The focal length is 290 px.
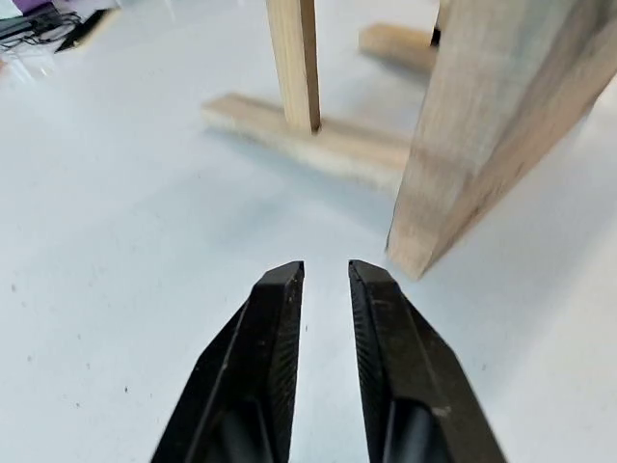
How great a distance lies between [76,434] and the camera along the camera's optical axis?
128 mm

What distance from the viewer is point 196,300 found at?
0.162m

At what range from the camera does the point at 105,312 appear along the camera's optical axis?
16.4cm

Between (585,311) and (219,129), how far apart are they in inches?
11.14

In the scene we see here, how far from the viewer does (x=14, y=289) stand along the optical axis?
0.181m

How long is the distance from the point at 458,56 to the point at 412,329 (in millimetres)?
74

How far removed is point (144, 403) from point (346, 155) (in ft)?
0.570

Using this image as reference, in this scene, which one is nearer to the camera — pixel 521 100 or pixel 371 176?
pixel 521 100

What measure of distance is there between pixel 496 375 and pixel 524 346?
0.021 metres

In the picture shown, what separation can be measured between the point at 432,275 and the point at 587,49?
0.351 feet

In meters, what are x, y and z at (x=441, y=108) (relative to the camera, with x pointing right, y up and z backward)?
(0.039, 0.045, -0.093)

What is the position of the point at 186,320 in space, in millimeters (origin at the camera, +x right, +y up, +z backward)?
(-70, -37, -155)

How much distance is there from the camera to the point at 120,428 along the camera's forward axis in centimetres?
12.8

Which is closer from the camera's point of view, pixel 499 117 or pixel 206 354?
pixel 206 354

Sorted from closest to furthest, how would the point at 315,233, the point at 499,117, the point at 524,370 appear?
the point at 499,117 → the point at 524,370 → the point at 315,233

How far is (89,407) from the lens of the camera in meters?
0.135

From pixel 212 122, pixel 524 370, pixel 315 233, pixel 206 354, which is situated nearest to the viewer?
pixel 206 354

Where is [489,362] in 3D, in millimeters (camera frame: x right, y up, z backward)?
(76, -50, -130)

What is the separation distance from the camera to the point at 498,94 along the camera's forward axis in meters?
0.081

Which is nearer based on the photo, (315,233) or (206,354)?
(206,354)

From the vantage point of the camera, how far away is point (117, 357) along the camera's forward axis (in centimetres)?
14.8

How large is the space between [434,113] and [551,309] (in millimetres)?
115

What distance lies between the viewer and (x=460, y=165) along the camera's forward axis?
10.2cm
